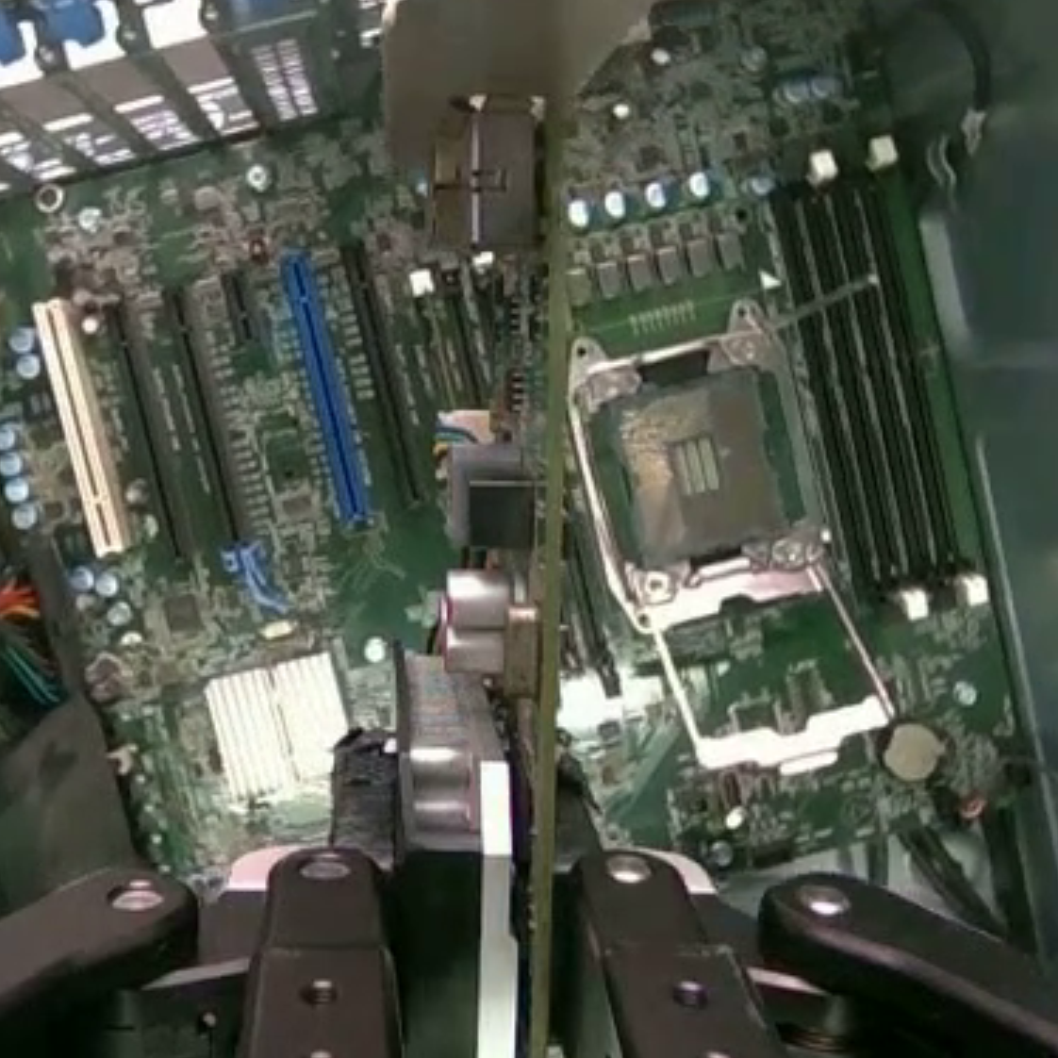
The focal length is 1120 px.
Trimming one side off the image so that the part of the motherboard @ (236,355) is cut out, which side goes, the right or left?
Left

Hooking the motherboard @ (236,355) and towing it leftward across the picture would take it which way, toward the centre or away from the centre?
Away from the centre

